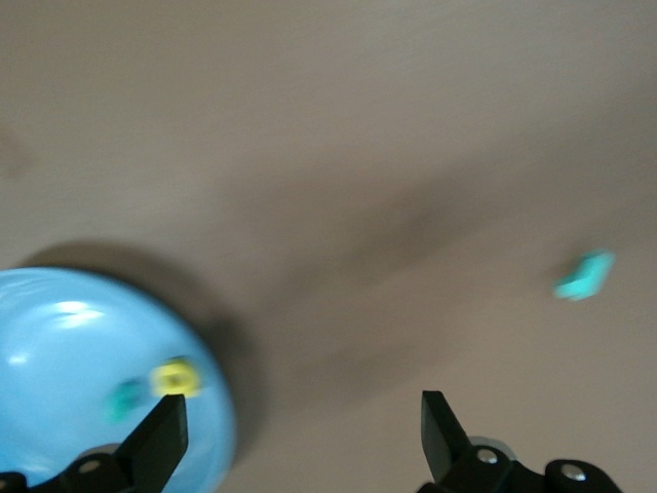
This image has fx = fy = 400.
Q1. How far is the blue plate at (73,349) from the end effector fingertips?
A1. The separation between the fingertips and the blue plate at (73,349) measures 7.3 in.

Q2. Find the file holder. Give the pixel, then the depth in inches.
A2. This photo doesn't show any file holder.

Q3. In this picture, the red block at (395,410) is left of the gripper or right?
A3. I don't see any red block in this image.

